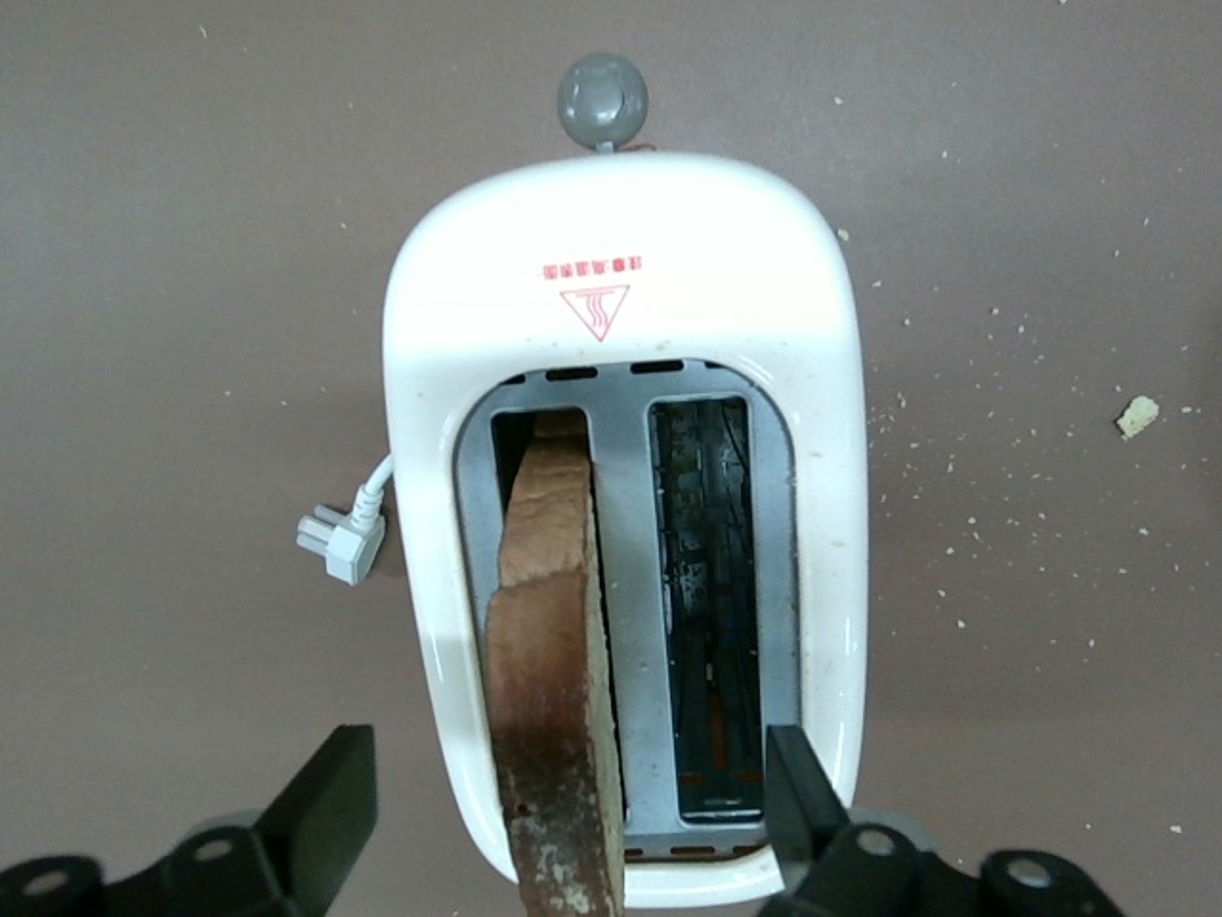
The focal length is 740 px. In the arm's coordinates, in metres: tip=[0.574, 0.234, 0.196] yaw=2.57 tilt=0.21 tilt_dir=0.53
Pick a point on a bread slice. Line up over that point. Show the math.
Bread slice: at (548, 669)
Going straight down, the gripper lands at: (571, 746)
Offset right in the image ≈ 0.000 m
Offset up in the image ≈ 0.028 m
Image right, in the arm's axes = (cos(yaw), sin(yaw)) = (cos(2.57), sin(2.57)) = (-0.841, 0.541)
Image up, in the arm's axes = (-sin(yaw), cos(yaw)) = (-0.541, -0.841)
Move = offset right * image right + offset up * image up = 0.000 * (-0.841, 0.541) + 0.028 * (-0.541, -0.841) = (-0.015, -0.024) m
Goal = tip + move = (0.574, 0.234) + (-0.015, -0.024) = (0.559, 0.210) m
Distance to move = sqrt((-0.015)^2 + (-0.024)^2) = 0.028 m
Lined up before the move (within 0.02 m)? 0.028 >= 0.02, so no
